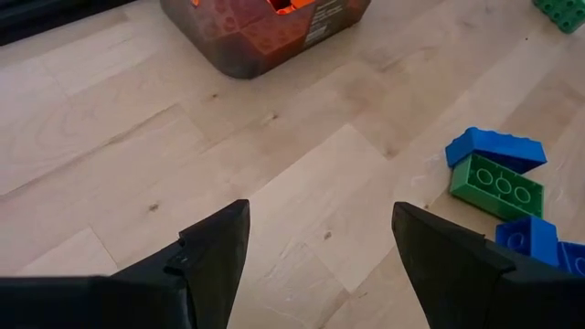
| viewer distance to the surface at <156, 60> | 9.7 in |
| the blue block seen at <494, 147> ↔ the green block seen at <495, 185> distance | 1.2 in |
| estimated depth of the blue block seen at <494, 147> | 9.2 in |
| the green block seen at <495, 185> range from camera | 9.1 in |
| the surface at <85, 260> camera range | 7.0 in |
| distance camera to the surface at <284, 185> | 8.7 in |
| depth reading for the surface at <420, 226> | 3.4 in |
